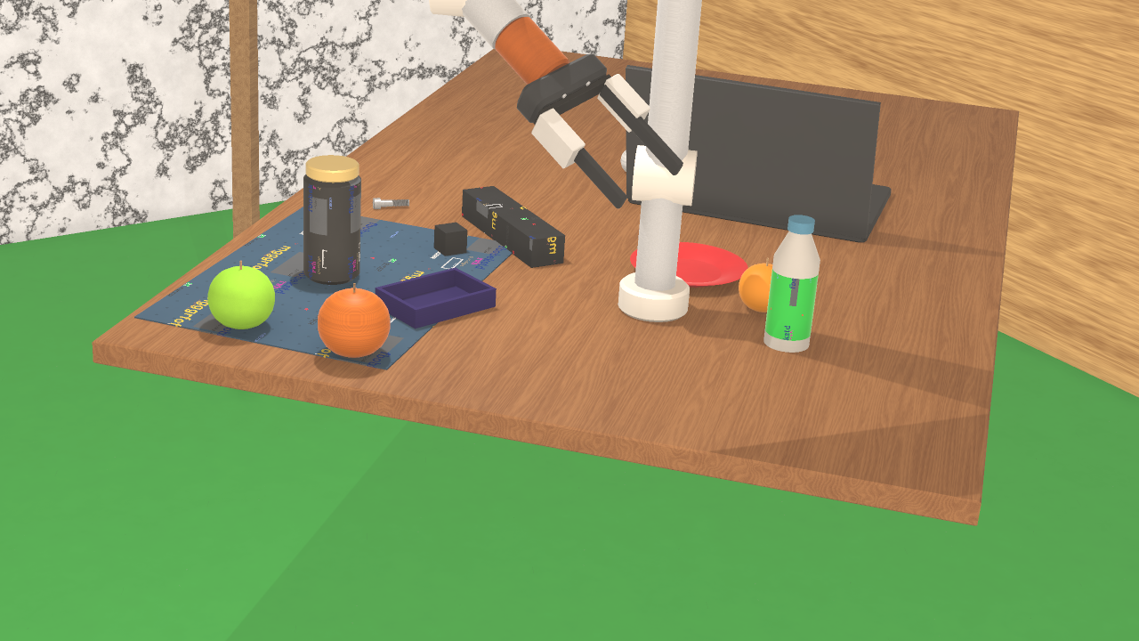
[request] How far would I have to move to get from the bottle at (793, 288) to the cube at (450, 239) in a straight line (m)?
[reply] 0.48 metres
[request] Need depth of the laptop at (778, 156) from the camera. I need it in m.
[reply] 2.28 metres
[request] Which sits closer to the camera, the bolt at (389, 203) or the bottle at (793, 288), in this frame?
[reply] The bottle
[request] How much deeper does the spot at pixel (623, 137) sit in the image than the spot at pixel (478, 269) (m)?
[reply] 0.57 metres
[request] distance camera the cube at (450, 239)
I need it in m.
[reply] 2.16 metres
